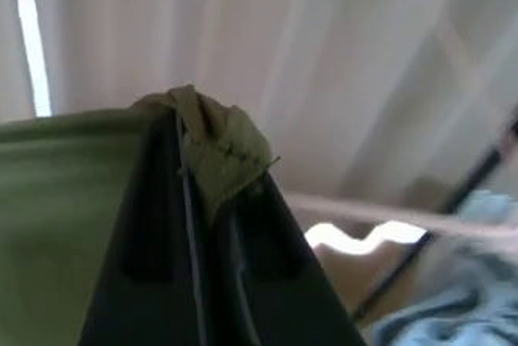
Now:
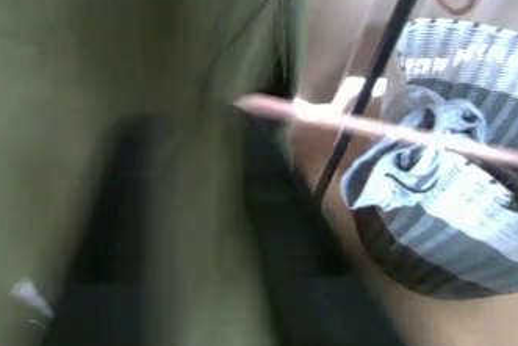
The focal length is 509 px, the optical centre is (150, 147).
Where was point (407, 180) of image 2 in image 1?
out of view
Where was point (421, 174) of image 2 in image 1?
out of view
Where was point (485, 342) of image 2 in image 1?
out of view
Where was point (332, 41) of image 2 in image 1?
[380, 184]
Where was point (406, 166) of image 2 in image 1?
[439, 334]
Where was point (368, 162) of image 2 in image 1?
[401, 318]
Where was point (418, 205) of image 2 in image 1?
out of view
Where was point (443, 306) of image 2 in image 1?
out of view
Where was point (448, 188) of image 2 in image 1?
out of view
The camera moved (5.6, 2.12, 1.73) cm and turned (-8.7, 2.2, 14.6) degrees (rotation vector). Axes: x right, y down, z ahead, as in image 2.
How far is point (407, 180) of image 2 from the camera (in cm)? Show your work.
Match in image 1: out of view, so can't triangulate
Depth by eye ≈ 84.2 cm
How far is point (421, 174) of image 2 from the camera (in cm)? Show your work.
Match in image 1: out of view, so can't triangulate
Depth by eye ≈ 81.7 cm
